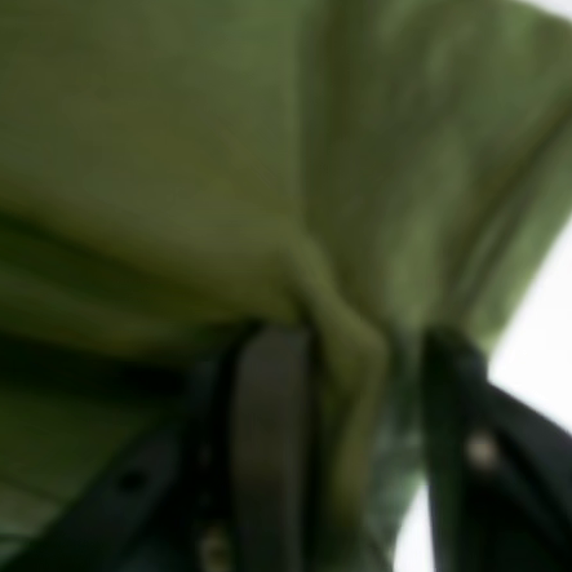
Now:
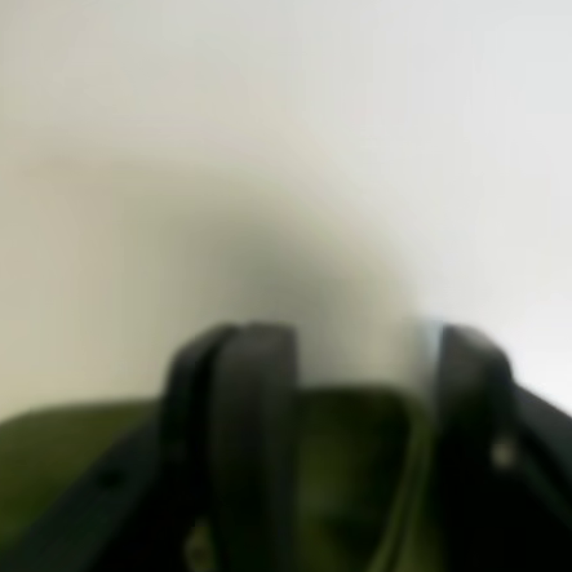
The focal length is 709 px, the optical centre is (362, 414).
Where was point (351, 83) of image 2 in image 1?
out of view
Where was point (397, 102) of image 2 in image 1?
out of view
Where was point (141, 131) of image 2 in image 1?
out of view
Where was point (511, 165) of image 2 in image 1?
out of view
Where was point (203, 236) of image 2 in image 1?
out of view
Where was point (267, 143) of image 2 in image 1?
out of view
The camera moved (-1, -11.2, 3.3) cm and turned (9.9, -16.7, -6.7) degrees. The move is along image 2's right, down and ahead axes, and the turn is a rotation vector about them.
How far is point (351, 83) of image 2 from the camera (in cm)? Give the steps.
Match in image 1: out of view, so can't triangulate
Depth by eye ≈ 12.7 cm
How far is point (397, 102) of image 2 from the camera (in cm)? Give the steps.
Match in image 1: out of view, so can't triangulate
Depth by eye ≈ 12.7 cm
